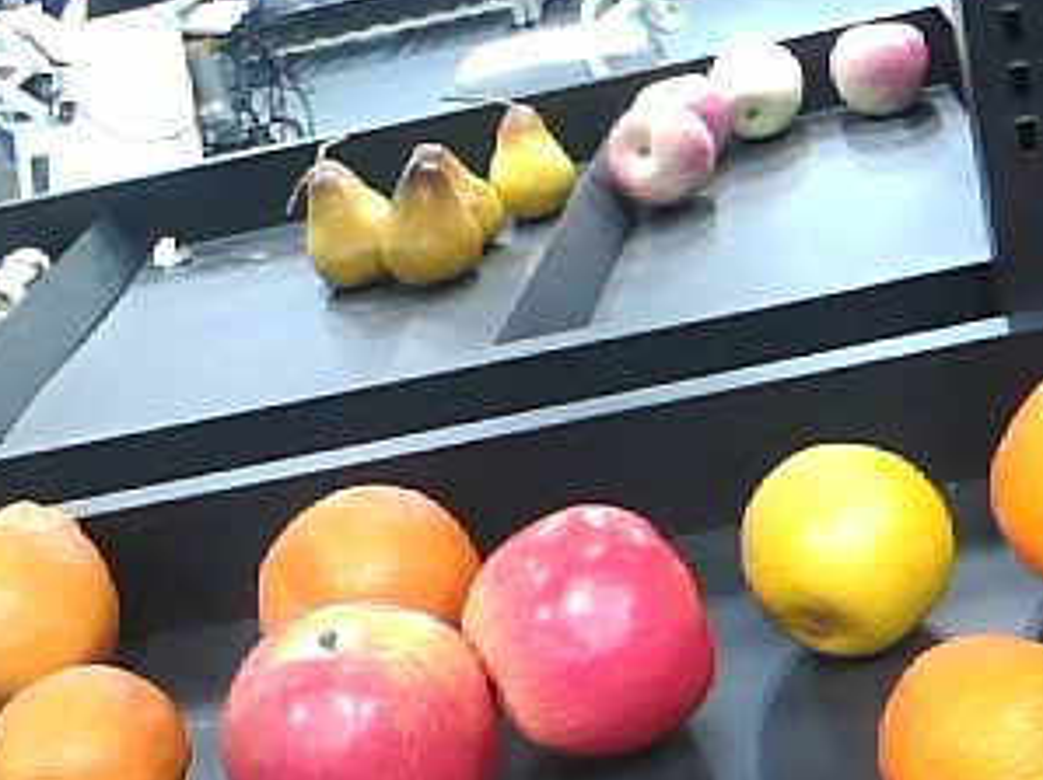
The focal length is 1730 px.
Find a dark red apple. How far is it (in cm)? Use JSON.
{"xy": [362, 711], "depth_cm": 58.4}
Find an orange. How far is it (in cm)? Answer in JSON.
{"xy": [999, 729], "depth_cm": 51.7}
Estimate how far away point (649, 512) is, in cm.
82.8
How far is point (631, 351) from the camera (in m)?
0.90
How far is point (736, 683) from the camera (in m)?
0.70
